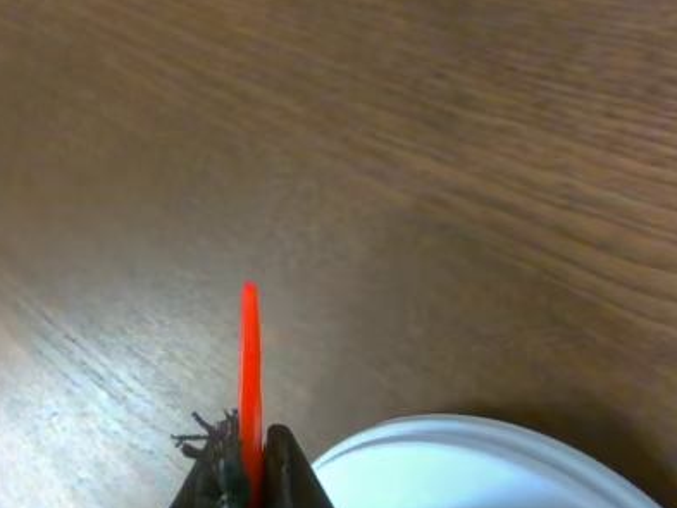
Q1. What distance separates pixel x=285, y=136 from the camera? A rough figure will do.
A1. 24 cm

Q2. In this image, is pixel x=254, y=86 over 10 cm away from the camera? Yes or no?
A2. yes

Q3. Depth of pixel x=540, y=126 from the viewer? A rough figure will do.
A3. 20 cm

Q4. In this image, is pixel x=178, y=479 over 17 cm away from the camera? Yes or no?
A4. yes

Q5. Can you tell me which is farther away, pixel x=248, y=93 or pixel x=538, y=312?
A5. pixel x=248, y=93

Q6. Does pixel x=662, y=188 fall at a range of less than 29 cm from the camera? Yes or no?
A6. yes

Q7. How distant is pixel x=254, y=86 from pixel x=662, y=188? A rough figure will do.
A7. 16 cm

